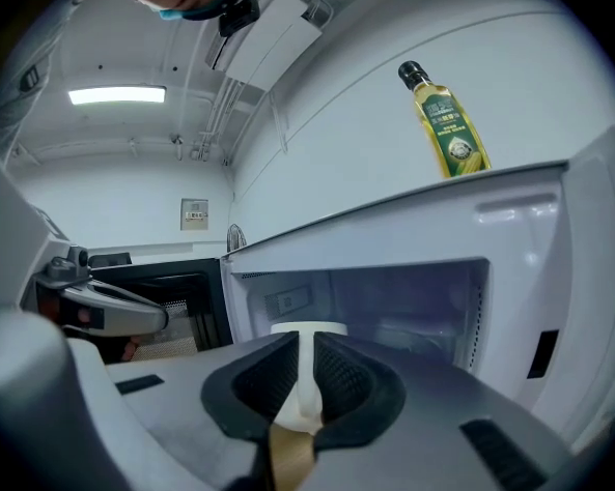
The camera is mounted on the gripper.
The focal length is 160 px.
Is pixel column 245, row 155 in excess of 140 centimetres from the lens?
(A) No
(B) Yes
B
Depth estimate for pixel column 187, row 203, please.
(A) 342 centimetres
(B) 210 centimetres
B
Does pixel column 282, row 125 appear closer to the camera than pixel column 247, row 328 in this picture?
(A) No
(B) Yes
A
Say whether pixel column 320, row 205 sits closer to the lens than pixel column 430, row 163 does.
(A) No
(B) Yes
A
